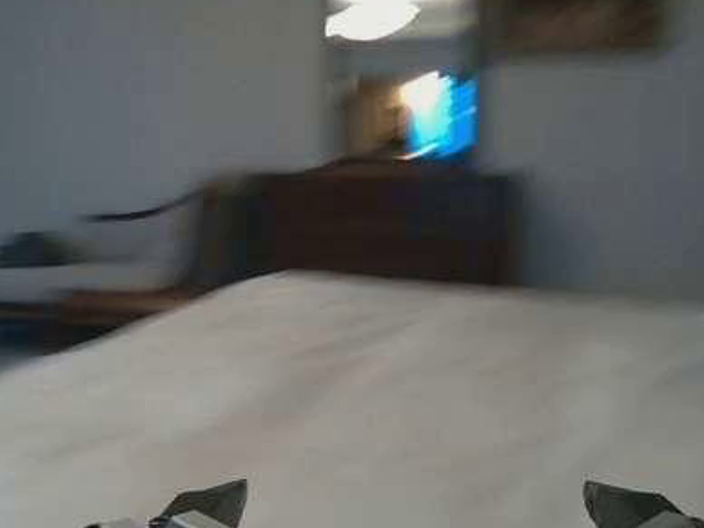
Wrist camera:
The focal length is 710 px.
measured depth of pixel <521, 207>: 3.4 m.
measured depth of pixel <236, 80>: 3.7 m.
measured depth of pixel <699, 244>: 3.2 m.
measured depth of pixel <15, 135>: 4.1 m.
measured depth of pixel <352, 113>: 3.6 m.
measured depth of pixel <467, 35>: 3.4 m.
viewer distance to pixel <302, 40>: 3.6 m.
